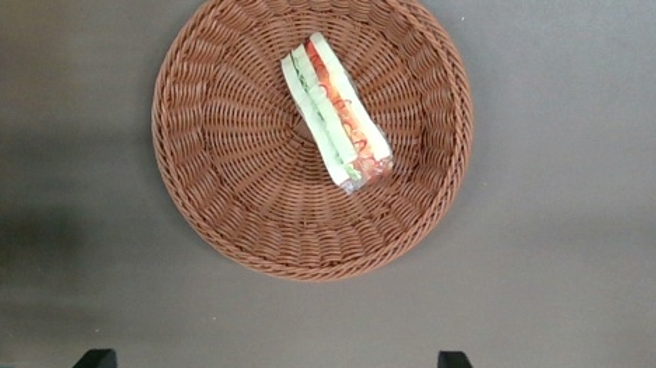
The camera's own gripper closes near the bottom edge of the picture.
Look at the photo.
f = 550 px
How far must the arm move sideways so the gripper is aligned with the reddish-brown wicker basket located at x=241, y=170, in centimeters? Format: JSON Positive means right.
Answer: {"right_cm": -6.7}
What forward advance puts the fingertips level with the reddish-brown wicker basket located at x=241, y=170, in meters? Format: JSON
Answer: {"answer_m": 0.393}
